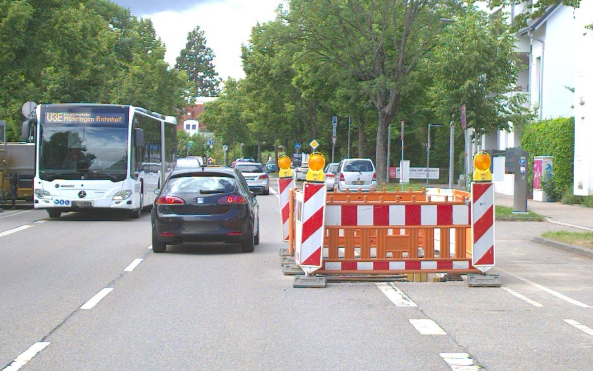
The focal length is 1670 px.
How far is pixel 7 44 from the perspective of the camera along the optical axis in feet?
194

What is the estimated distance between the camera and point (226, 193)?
27.3 m

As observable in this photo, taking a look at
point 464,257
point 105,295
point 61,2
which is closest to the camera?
point 105,295

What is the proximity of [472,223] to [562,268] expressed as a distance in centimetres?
397

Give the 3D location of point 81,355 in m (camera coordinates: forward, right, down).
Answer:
(13.36, -1.72, 1.35)

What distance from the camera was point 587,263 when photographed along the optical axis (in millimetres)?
25781

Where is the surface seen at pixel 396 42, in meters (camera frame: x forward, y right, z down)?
(79.38, 4.74, -6.75)

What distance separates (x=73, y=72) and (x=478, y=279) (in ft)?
137

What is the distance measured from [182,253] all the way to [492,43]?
920 inches

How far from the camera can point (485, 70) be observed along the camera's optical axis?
50032mm

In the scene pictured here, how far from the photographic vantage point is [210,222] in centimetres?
2728

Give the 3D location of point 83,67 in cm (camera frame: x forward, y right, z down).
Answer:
(6236, -794, -437)

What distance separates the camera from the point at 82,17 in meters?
59.8

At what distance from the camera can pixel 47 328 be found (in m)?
15.6

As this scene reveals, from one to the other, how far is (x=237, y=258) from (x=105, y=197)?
16.2 m

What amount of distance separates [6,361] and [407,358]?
313cm

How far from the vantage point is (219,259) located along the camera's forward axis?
26.6m

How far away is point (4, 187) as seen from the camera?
49042mm

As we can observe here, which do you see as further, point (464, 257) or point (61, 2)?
point (61, 2)

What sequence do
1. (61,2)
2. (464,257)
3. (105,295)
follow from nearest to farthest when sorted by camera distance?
(105,295)
(464,257)
(61,2)

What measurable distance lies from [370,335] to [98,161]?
30.4 metres

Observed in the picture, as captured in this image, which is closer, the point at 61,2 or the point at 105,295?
the point at 105,295
